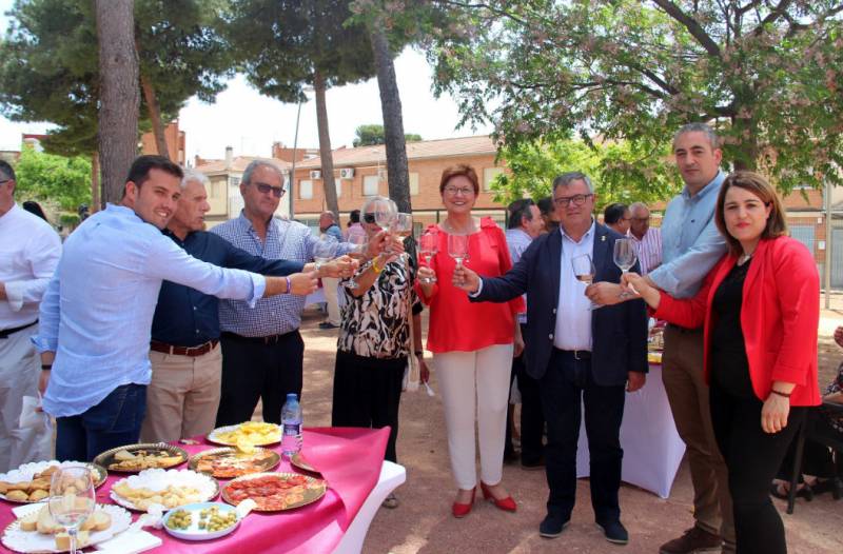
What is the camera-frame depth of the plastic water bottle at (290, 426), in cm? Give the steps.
Edges: (291, 393), (291, 459)
Actual size across the line of sight ~ 27.9 cm
Apparent size = 459 - 393 = 66 px
Focal length ~ 640 px
Distance = focal length * actual size / apparent size = 640 * 27.9 / 66 = 270.5 cm
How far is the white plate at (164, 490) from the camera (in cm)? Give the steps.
Edges: (109, 492), (218, 485)
Actual size across the line of sight ~ 38.6 cm
Apparent size = sqrt((218 - 109)**2 + (492 - 485)**2) = 109 px
Distance = focal length * actual size / apparent size = 640 * 38.6 / 109 = 226.6 cm
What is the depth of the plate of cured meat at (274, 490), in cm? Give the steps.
Edges: (220, 492), (325, 492)
Actual size across the line of sight ~ 37.2 cm
Apparent size = 325 - 220 = 105 px
Distance = focal length * actual size / apparent size = 640 * 37.2 / 105 = 226.7 cm
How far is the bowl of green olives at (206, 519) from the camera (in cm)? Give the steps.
Edges: (162, 526), (241, 518)
Actual size across the line of sight ~ 24.4 cm
Apparent size = sqrt((241 - 162)**2 + (526 - 518)**2) = 79 px
Distance = focal length * actual size / apparent size = 640 * 24.4 / 79 = 197.7 cm
